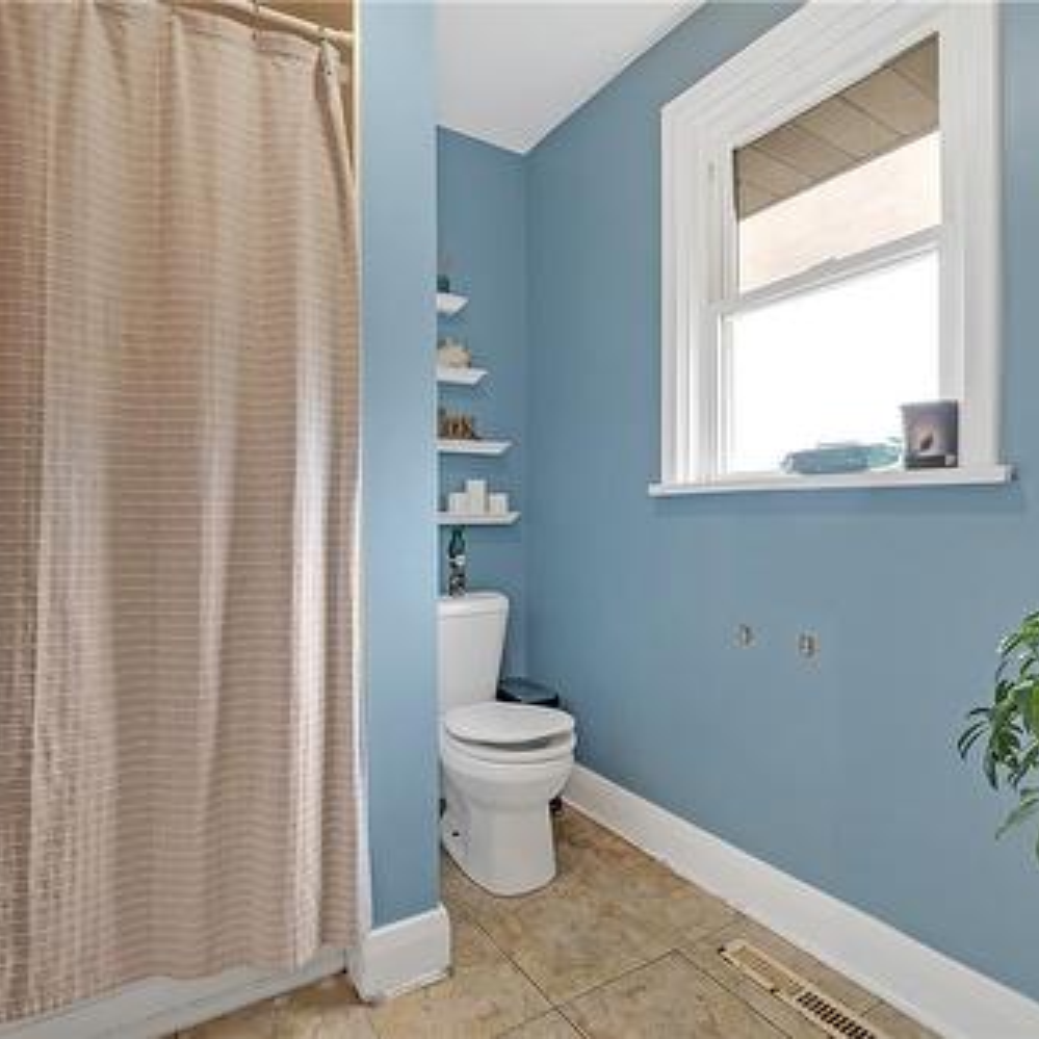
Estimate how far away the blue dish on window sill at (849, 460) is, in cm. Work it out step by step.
Edges: (782, 462), (901, 453)
Real size ≈ 28.9 cm
Apparent size = √((901 - 782)² + (462 - 453)²) = 119 px
Focal length ≈ 620 px
Distance = focal length × real size / apparent size = 620 × 28.9 / 119 = 150.6 cm
